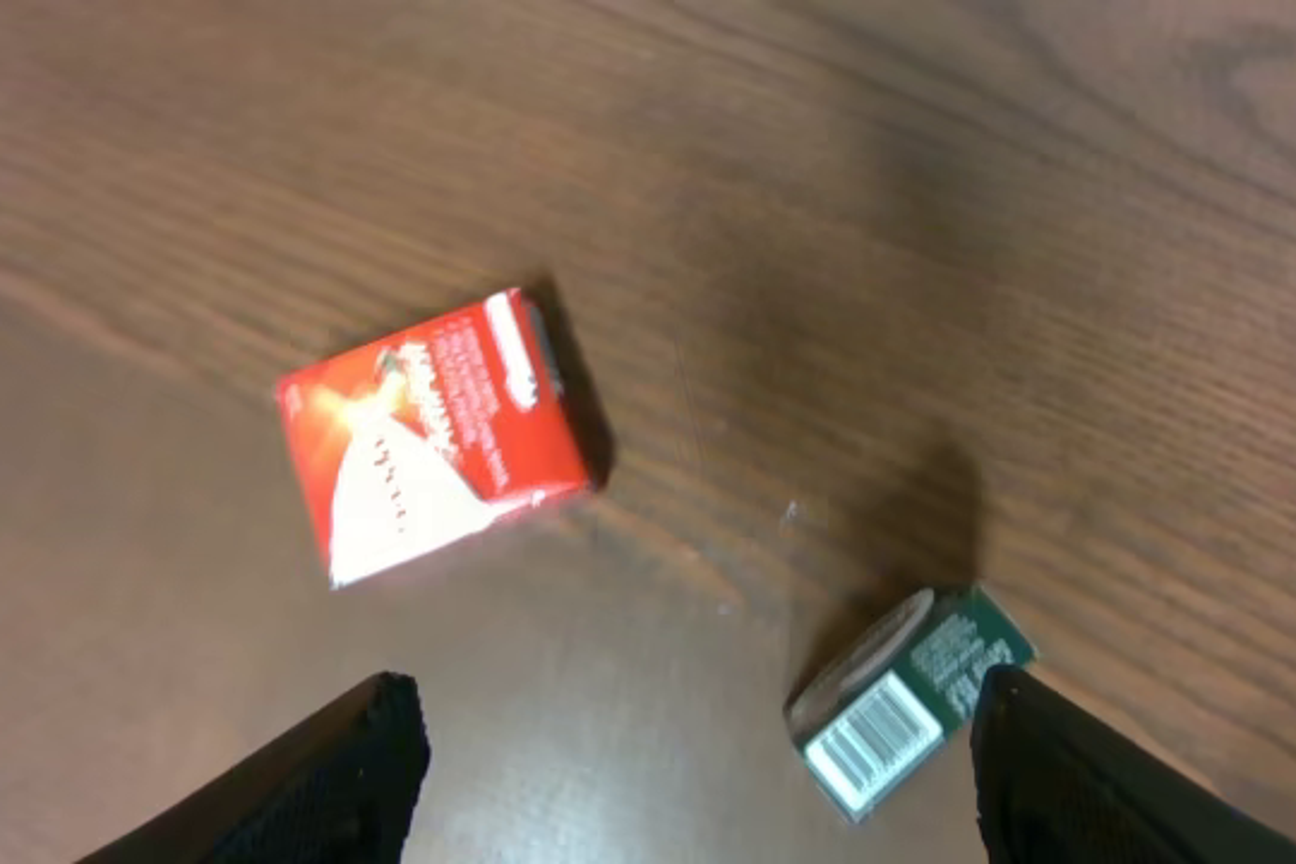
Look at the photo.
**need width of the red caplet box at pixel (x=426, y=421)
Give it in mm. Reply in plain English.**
Something like 89 mm.

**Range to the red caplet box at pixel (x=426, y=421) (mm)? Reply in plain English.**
The depth is 250 mm.

